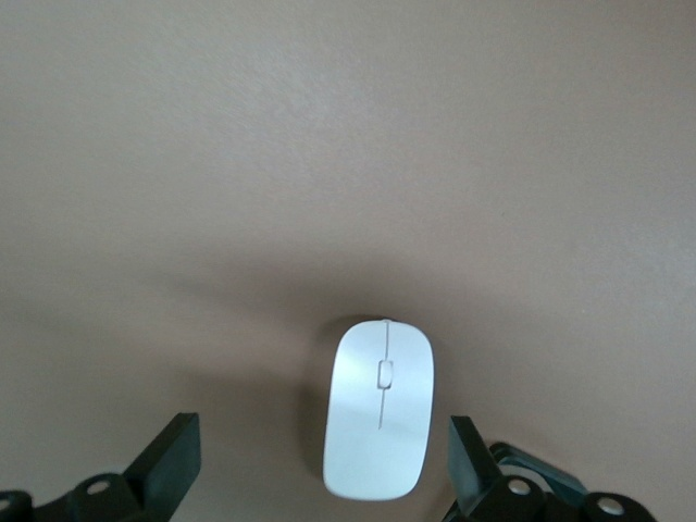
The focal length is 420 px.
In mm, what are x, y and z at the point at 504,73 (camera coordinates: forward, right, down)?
(230, 84, -106)

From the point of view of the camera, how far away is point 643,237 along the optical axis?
0.816 feet

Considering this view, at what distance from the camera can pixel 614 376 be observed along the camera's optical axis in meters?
0.26

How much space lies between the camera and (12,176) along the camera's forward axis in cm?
22.7

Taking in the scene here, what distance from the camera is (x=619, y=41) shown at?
0.23 metres

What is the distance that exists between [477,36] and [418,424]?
21.5 cm

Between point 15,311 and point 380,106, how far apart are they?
0.779 feet

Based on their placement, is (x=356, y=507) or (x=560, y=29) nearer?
(x=560, y=29)

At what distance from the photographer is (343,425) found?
0.767 ft

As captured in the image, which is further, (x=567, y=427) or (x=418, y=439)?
(x=567, y=427)

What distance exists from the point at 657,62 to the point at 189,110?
25.9 cm

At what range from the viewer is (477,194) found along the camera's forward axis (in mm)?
240

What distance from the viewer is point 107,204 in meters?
0.23

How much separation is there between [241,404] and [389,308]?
0.351 ft

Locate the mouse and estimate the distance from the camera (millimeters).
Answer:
(380, 408), 232 millimeters

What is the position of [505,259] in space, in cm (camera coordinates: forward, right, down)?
(24.7, 9.0, -0.4)

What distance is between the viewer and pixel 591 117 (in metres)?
0.24
